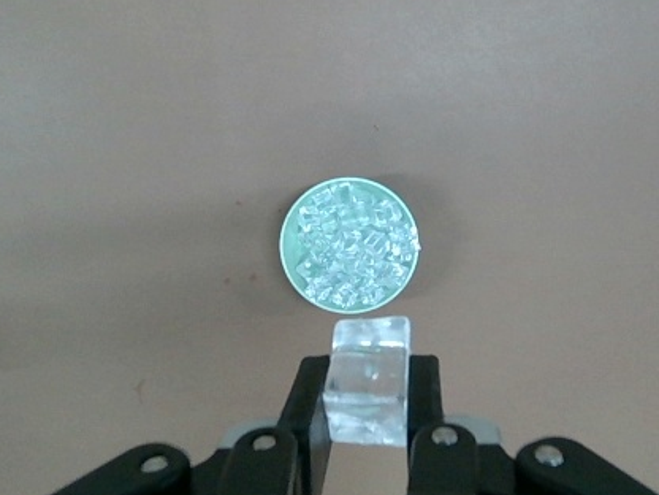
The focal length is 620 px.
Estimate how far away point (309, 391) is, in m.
0.139
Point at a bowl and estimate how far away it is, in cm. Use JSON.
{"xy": [350, 245], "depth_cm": 61.1}
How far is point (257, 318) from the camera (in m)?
0.650
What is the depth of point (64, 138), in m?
0.624
